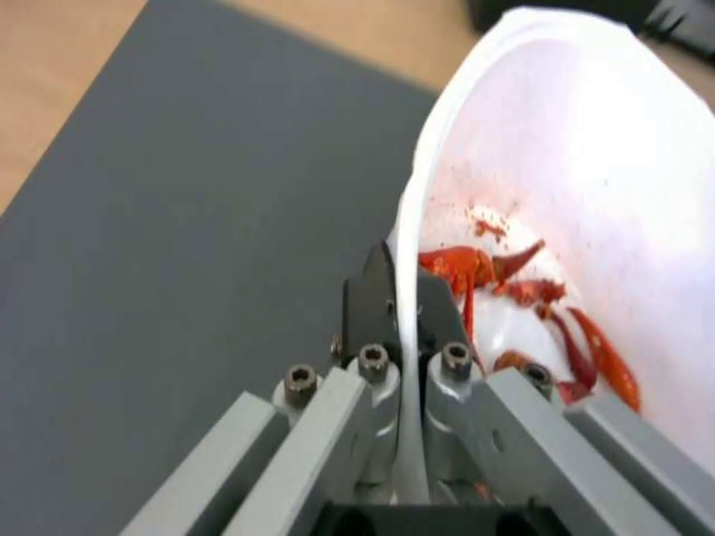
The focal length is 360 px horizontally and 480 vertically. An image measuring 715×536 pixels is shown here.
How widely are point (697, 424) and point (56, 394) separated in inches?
13.51

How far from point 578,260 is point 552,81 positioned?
86 mm

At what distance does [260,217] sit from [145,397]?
121 mm

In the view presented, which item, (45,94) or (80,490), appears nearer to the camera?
(80,490)

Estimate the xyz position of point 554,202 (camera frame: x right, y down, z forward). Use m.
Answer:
(0.123, -0.032, 0.223)

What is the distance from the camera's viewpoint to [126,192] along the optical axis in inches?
10.26

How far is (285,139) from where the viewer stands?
12.55 inches

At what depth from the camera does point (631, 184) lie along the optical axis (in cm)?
20.3

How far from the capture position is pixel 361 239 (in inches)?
11.63

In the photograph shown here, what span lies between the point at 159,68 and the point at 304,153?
13.9 centimetres

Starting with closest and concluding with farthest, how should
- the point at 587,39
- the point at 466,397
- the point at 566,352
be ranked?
the point at 466,397, the point at 587,39, the point at 566,352

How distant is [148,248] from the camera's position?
0.248m

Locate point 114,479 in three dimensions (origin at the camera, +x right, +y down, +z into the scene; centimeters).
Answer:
(-12.8, 8.3, 19.3)

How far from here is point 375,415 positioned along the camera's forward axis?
93 mm

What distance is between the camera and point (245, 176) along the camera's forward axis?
11.48 inches

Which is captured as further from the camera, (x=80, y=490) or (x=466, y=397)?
(x=80, y=490)

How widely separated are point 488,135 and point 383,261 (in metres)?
0.108

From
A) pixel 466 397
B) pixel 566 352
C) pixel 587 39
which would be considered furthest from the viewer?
pixel 566 352

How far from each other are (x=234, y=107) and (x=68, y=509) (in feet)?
0.801

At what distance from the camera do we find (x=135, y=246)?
246 millimetres

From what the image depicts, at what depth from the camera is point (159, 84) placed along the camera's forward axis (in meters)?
0.308

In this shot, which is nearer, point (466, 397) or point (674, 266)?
point (466, 397)

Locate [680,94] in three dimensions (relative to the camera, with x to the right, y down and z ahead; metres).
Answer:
(0.163, -0.067, 0.180)
